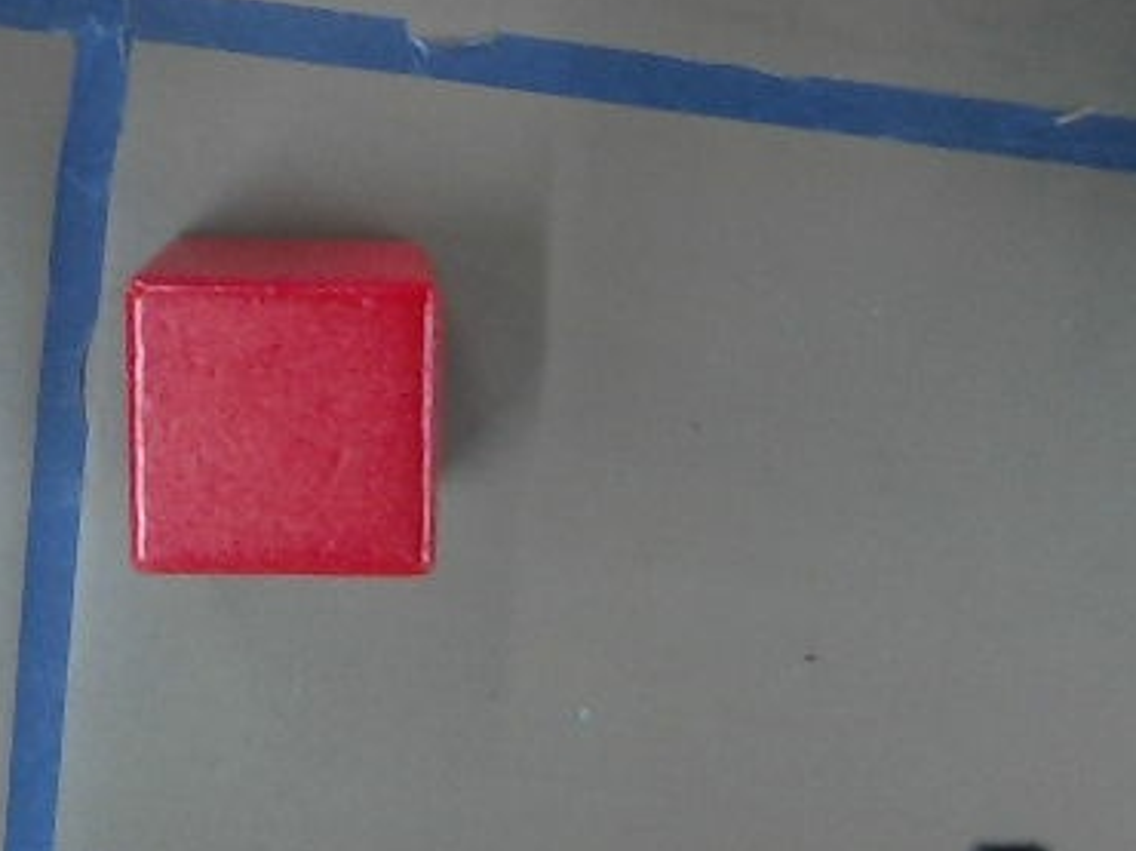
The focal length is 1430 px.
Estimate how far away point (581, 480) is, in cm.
28.3
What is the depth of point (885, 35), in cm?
26.7
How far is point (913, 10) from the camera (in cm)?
26.6
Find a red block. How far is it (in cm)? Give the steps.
Position in the image: (277, 354)
Edges: (130, 405), (437, 405)
Size in pixels = 437 - 130 = 307 px
Real size: about 4.9 cm
Depth = focal length * real size / size in pixels = 1430 * 4.9 / 307 = 22.8 cm
